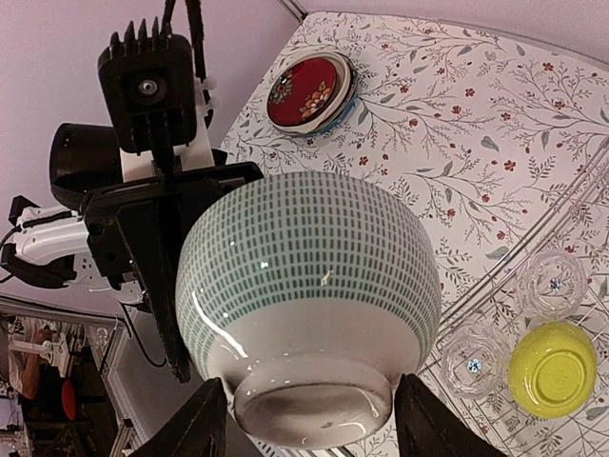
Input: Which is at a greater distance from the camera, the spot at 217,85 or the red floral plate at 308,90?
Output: The spot at 217,85 is farther.
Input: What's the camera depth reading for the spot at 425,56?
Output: Its depth is about 50.1 cm.
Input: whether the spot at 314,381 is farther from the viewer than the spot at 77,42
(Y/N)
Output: N.
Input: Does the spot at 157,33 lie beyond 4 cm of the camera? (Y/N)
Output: Y.
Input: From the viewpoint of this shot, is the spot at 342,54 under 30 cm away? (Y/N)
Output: N.
